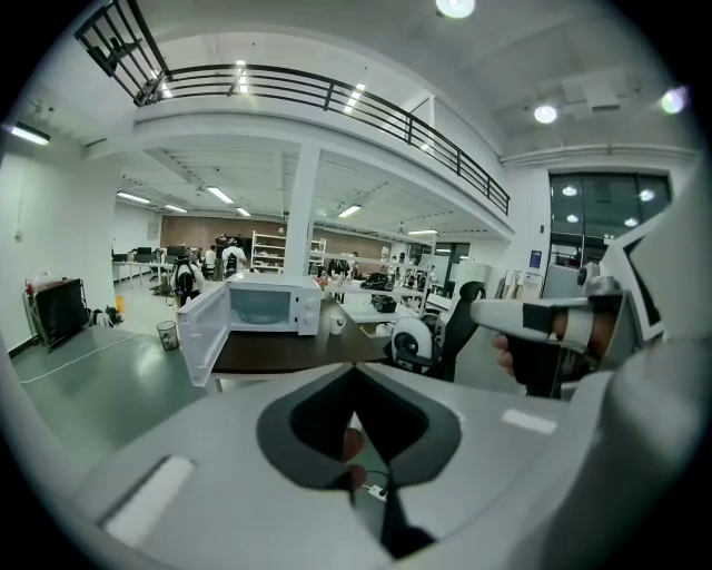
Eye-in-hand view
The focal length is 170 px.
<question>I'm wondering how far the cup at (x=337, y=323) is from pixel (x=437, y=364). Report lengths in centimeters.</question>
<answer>~79.5 centimeters</answer>
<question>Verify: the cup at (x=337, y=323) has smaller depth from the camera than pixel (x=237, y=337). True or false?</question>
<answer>false</answer>
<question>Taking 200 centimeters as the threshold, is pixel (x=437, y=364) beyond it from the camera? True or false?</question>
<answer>false</answer>
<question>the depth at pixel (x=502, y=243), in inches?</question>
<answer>~148.5 inches</answer>
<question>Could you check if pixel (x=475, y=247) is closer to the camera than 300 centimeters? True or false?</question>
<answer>false</answer>
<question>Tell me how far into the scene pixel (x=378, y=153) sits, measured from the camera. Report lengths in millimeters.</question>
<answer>~1731 millimeters</answer>
